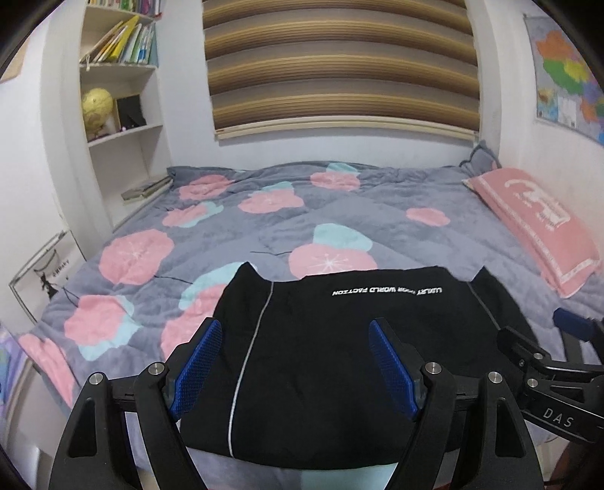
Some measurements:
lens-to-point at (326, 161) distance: 1091mm
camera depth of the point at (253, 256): 589mm
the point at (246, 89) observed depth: 886mm
